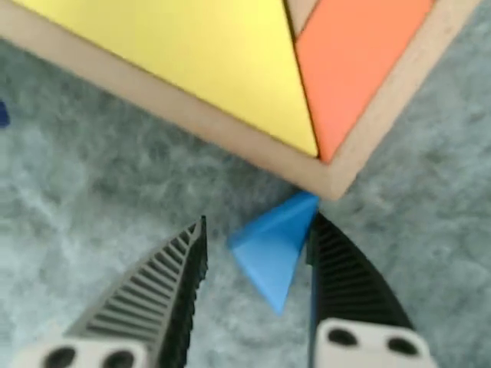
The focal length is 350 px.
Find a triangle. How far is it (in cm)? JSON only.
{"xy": [272, 248], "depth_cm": 11.3}
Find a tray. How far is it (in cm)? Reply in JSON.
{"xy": [185, 123], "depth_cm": 9.6}
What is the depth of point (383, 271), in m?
0.124
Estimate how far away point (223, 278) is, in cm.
12.9
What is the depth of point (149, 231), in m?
0.123
